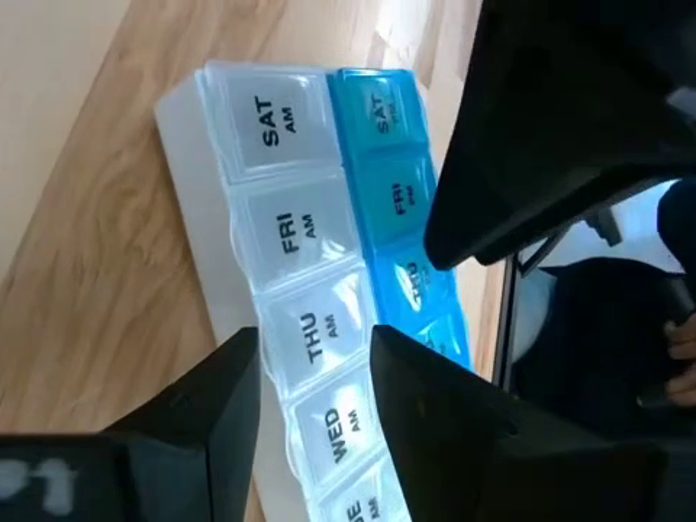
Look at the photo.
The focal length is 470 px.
Distance and direction, both horizontal and vertical, from the gripper's aim to the organizer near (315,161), in cm? No need to be exact. Digits only. Positive means right and down. 0, -4
What depth does the camera see the organizer at, in cm? No need to be exact. Digits only. 12
